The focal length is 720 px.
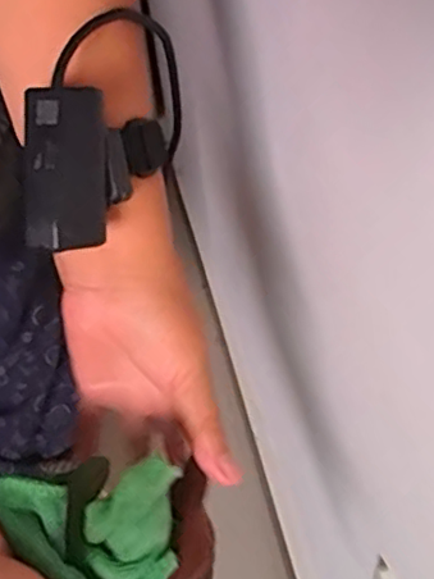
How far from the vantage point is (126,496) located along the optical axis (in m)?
0.332

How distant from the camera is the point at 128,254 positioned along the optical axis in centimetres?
35.1

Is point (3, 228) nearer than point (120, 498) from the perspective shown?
No

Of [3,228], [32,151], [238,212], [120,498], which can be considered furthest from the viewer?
[238,212]

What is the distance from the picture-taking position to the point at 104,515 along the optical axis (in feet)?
1.109

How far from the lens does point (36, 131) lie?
0.299 metres

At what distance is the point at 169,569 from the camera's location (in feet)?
1.077

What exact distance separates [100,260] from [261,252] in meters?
0.306

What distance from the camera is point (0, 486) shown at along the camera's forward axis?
1.124ft

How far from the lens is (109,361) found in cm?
38.3

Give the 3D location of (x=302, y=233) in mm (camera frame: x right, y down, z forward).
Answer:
(55, -36, 457)

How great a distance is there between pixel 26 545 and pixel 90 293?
12.0 centimetres

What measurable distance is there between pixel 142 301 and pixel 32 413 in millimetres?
383

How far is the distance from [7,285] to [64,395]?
16.6 cm

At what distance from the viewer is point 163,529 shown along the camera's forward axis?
1.099ft

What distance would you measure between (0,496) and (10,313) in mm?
297

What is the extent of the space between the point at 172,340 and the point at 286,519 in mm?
452

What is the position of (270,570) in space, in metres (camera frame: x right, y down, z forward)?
(0.060, 0.314, 0.820)

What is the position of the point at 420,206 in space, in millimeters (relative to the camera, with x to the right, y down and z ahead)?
(114, -47, 402)

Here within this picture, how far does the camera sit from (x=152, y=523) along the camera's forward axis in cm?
33.2

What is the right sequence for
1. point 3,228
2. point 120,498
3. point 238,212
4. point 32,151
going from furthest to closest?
point 238,212 > point 3,228 > point 120,498 > point 32,151

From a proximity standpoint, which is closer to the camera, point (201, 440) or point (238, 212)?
point (201, 440)

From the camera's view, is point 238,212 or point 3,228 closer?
point 3,228
